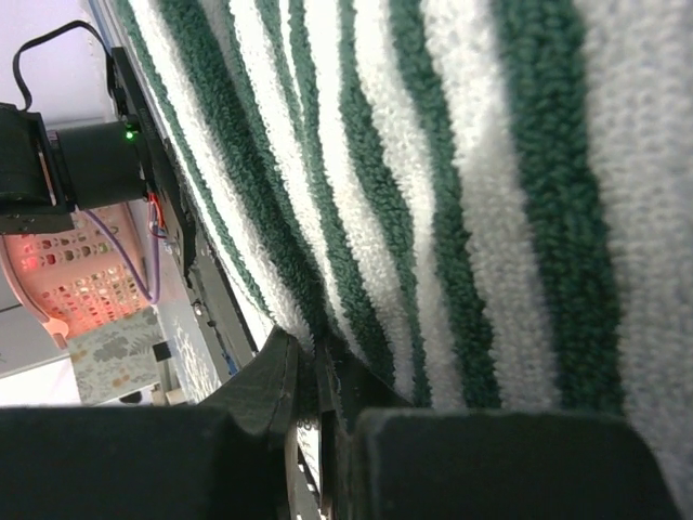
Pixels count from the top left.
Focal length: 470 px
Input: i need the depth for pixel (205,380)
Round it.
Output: 45 centimetres.
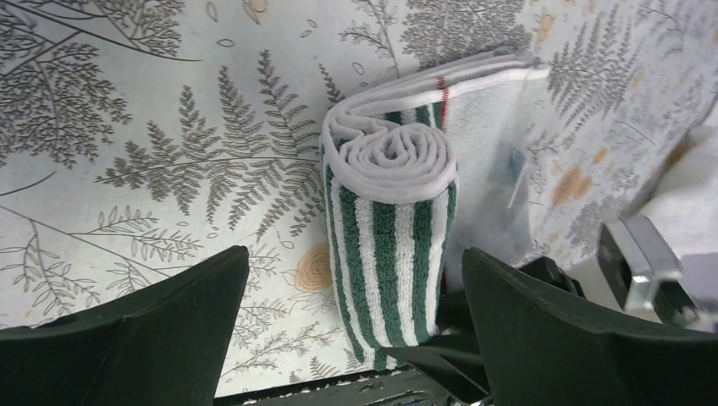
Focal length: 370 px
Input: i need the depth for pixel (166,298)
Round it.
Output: 9 centimetres.
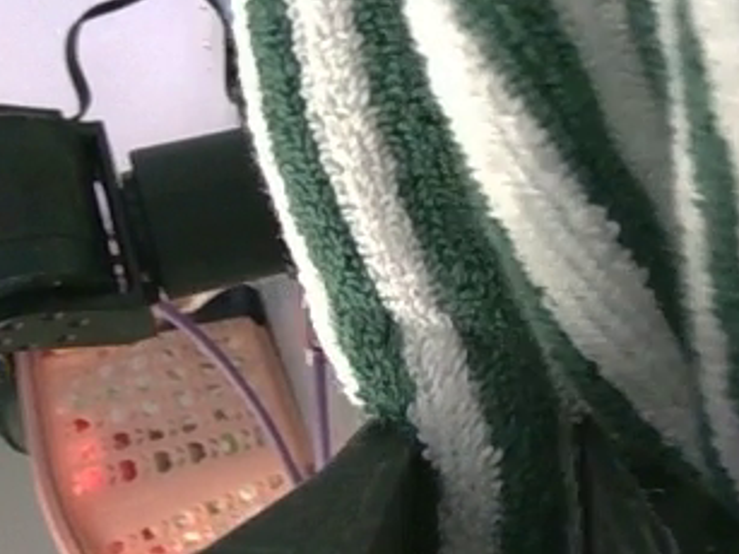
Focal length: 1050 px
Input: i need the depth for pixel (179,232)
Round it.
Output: 41 centimetres.
